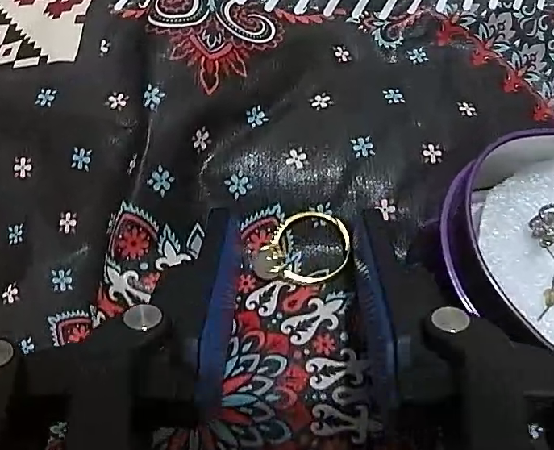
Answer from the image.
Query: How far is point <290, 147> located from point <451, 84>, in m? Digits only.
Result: 0.059
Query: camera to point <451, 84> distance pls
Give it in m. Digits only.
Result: 0.146
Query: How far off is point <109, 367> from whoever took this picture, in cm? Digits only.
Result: 7.5
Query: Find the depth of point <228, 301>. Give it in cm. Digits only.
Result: 9.6
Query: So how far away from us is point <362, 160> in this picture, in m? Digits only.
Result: 0.132
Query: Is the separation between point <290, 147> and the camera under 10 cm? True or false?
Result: false
